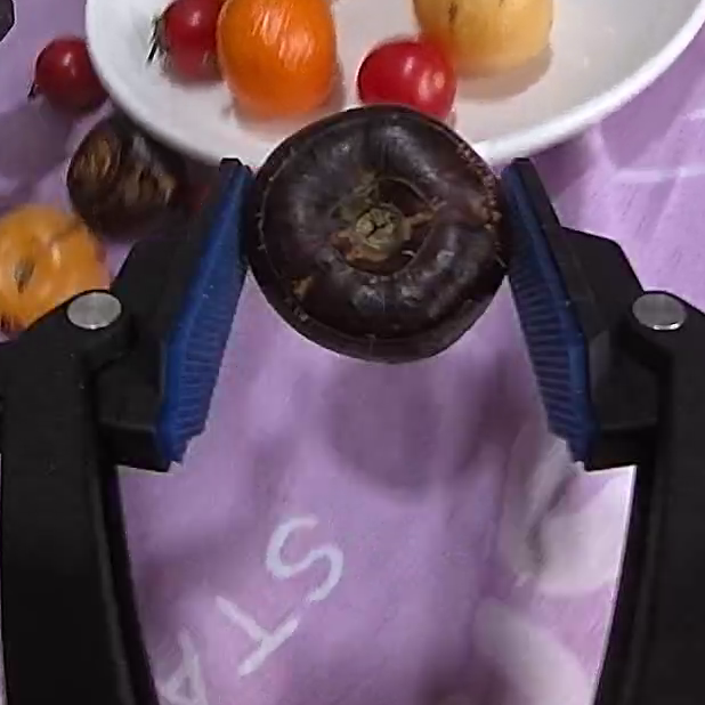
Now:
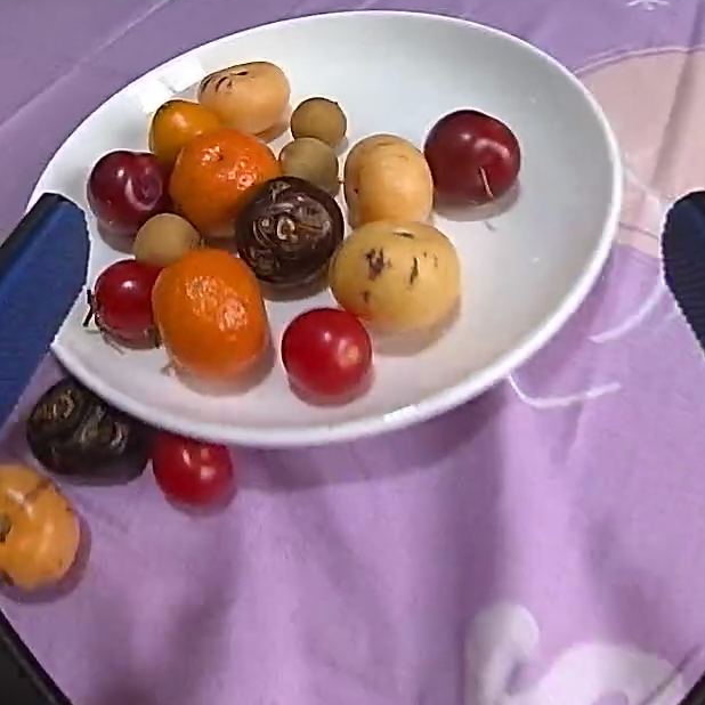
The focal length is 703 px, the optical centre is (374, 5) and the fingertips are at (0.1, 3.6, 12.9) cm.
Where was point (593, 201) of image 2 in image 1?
out of view
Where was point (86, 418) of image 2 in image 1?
[127, 172]
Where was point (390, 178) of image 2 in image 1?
out of view
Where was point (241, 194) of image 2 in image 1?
out of view
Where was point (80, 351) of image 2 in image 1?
[132, 81]
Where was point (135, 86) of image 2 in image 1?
out of view
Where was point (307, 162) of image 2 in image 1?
out of view
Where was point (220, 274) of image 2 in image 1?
out of view
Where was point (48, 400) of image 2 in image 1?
[87, 151]
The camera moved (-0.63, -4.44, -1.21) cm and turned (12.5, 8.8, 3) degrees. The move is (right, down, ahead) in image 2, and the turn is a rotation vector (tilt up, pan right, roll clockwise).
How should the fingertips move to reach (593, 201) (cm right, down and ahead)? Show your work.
Match in image 1: out of view, so can't triangulate
Estimated depth ≈ 25.3 cm
Right of the camera ≈ 8.4 cm
Down from the camera ≈ 7.5 cm
From the fingertips = (right, down, depth) - fingertips = (8.4, 7.5, 25.3) - (0.1, 3.6, 12.9) = (8.3, 3.9, 12.4) cm
Is that point where the fingertips would close? no
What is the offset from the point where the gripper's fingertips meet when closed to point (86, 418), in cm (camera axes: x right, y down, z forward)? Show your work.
Match in image 1: (127, 172)
Lens distortion: too large to triangulate
Estimated depth ≈ 19.9 cm
Right of the camera ≈ -10.1 cm
Down from the camera ≈ 14.4 cm
From the fingertips = (right, down, depth) - fingertips = (-10.1, 14.4, 19.9) - (0.1, 3.6, 12.9) = (-10.2, 10.8, 7.0) cm
Is that point where the fingertips would close? no
